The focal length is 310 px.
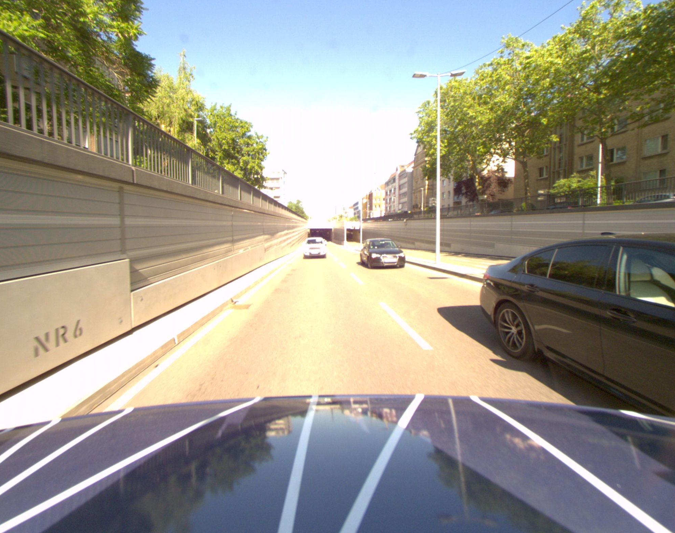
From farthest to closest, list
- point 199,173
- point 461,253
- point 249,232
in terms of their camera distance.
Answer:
point 461,253
point 249,232
point 199,173

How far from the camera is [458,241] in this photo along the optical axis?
31.6 m

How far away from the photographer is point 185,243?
6435mm

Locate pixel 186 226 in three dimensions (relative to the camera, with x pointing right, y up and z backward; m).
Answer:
(-3.29, 0.88, -6.40)

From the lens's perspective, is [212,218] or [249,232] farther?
[249,232]

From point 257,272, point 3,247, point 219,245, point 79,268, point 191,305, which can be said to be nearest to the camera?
point 3,247

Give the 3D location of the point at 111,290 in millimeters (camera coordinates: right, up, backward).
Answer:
(-3066, -317, -3994)

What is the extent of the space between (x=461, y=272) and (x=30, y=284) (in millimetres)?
11802

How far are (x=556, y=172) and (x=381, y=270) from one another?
3442 centimetres

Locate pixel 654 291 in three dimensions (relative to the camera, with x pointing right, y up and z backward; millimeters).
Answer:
(3375, -244, -3621)

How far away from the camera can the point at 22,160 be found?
2.55 metres

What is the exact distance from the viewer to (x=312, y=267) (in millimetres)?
17690

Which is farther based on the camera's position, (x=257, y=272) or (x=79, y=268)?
(x=257, y=272)

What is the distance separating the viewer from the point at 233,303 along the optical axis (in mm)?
7704

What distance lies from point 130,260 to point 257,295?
187 inches

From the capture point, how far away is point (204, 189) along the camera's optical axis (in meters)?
7.97

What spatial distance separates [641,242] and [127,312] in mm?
19047

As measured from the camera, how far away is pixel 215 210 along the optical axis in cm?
832

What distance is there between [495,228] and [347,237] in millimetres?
36631

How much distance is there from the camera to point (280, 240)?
23.2 m

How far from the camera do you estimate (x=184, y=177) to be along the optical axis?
6.69 m

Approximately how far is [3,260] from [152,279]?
2.43 metres
